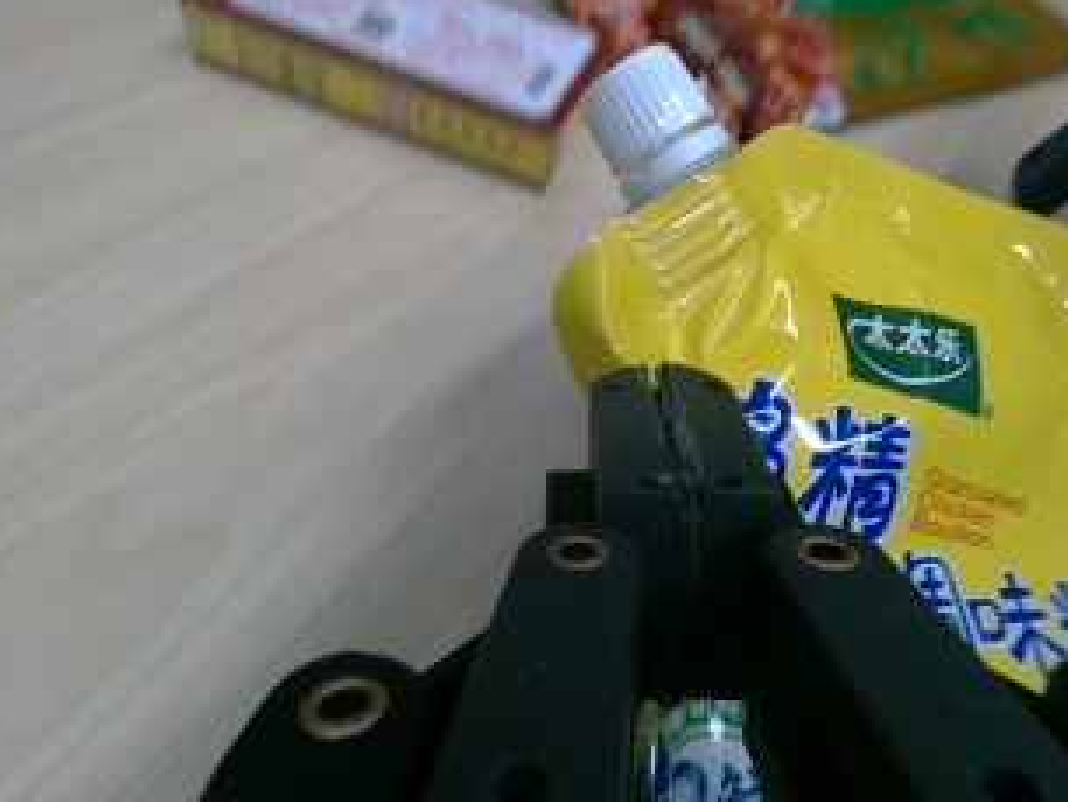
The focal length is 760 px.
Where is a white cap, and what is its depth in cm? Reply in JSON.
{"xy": [649, 124], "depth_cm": 13.9}
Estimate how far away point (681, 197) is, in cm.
13.3
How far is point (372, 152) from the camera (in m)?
0.232
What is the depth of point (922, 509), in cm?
11.9
